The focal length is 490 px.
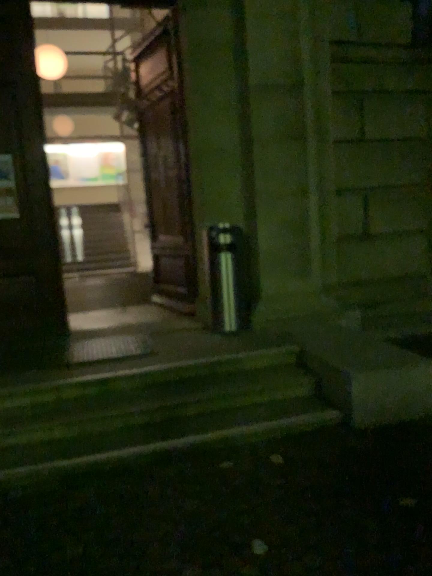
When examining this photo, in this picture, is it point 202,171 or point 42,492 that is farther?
point 202,171

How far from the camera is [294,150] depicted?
15.6 feet

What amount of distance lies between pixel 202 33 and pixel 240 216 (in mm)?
1779

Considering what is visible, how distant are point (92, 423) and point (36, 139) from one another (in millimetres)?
2990

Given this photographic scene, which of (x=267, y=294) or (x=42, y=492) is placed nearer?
(x=42, y=492)

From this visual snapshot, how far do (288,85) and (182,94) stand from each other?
102cm

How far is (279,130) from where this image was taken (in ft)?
15.4

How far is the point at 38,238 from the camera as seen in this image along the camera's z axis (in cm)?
500

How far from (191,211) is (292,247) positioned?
1.08 m

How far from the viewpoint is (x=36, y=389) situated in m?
3.57

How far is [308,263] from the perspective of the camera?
16.2 feet

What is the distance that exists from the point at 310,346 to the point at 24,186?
3157mm

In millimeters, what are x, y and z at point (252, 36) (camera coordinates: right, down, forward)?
(346, -2298, 4570)

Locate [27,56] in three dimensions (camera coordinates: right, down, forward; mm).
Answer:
(-1839, -2204, 4777)

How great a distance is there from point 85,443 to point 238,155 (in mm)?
3097

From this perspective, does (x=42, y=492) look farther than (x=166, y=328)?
No

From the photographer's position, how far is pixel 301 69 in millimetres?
4680

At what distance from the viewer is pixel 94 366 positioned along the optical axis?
3.90 m

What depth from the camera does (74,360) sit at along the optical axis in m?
4.05

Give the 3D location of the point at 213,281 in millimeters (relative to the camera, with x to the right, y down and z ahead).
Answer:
(-12, -4, 4613)

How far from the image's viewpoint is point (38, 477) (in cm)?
295
